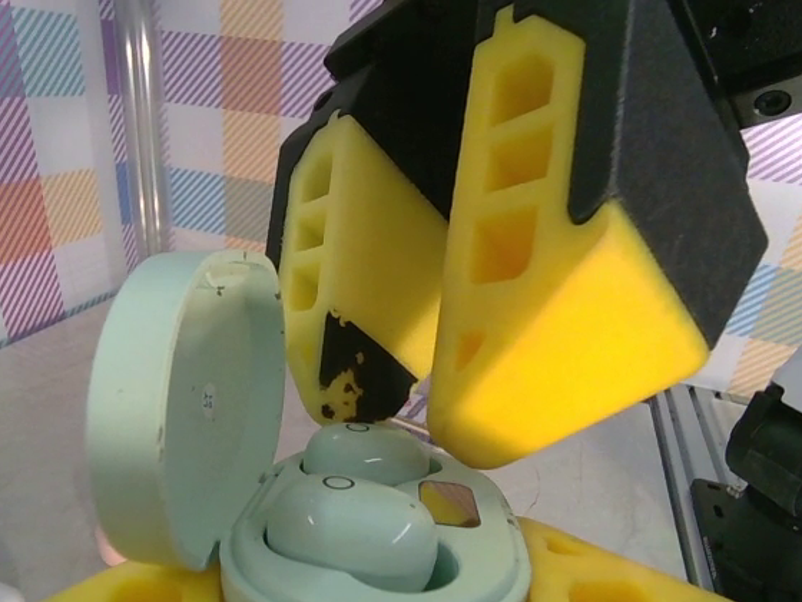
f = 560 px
- how long is the pale green earbud at pixel (363, 529) actually, not in the image
A) 0.04 metres B) 0.02 metres
- B)
- Measure the width of the pale green earbud at pixel (363, 529) from the image. In metres, please. A rough figure will do.
- 0.01 metres
- Calculate the distance from the pale green earbud at pixel (363, 529) to the charging case at pixel (188, 373).
A) 0.06 metres B) 0.03 metres C) 0.25 metres D) 0.12 metres
- B)
- I want to know how far the charging case is from the camera.
A) 0.07 metres B) 0.14 metres C) 0.30 metres D) 0.03 metres
- A)
- What's the camera's distance to the pale green earbud at pixel (363, 529)?
A) 0.04 metres B) 0.06 metres C) 0.03 metres D) 0.10 metres
- B)
